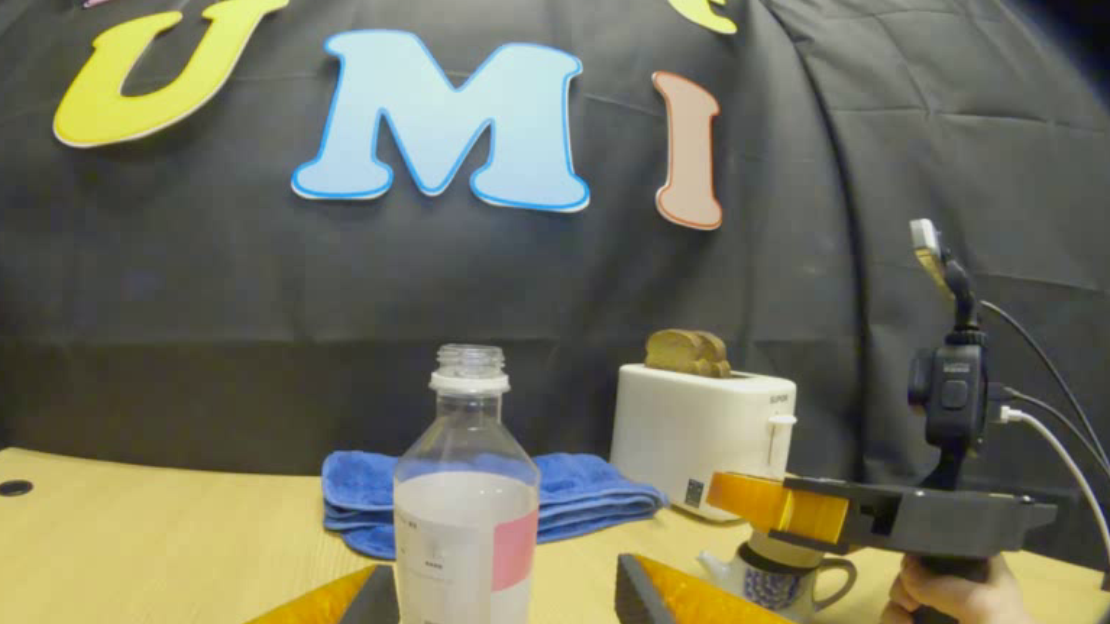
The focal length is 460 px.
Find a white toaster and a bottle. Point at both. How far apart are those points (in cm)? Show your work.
White toaster: pixel (699, 426), depth ≈ 45.6 cm
Bottle: pixel (468, 479), depth ≈ 16.5 cm
Offset in the image plane ≈ 23.2 cm
Depth offset = 45.6 - 16.5 = 29.1 cm
Straight-line distance = sqrt(offset in the image plane^2 + depth offset^2) = sqrt(23.2^2 + 29.1^2) = 37.2 cm
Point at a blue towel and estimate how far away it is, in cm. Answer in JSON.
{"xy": [589, 498], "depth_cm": 44.3}
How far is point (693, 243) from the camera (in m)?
0.61
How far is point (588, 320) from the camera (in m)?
0.58
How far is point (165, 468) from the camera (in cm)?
49.0
